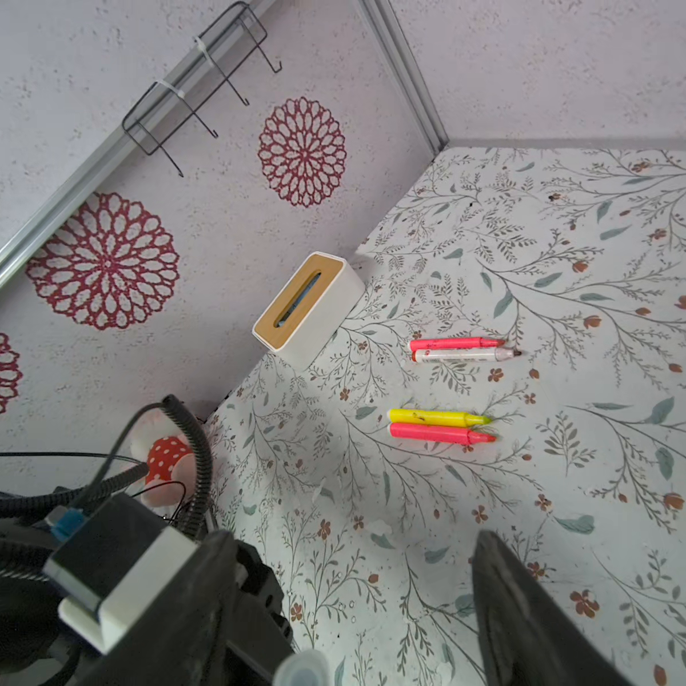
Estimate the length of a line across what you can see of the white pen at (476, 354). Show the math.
True size ≈ 12.5 cm
Edges: (412, 356), (521, 354)
Size in pixels = √((521 − 412)² + (356 − 354)²) = 109 px
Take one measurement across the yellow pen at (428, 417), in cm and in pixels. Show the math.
True size ≈ 11.2 cm
Edges: (389, 415), (490, 421)
Size in pixels = √((490 − 389)² + (421 − 415)²) = 101 px
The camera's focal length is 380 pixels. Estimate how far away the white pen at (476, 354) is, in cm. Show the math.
Distance from the camera = focal length × true size / size in pixels = 380 × 12.5 / 109 = 43.6 cm
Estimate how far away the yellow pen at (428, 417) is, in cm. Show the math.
Distance from the camera = focal length × true size / size in pixels = 380 × 11.2 / 101 = 42.1 cm
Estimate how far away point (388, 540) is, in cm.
38.4
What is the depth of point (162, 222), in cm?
62.7
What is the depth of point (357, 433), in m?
0.484
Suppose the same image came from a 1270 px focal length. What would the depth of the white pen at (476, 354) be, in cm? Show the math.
Distance from the camera = focal length × true size / size in pixels = 1270 × 12.5 / 109 = 145.6 cm
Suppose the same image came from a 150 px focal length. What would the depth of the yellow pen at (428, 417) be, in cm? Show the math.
Distance from the camera = focal length × true size / size in pixels = 150 × 11.2 / 101 = 16.6 cm
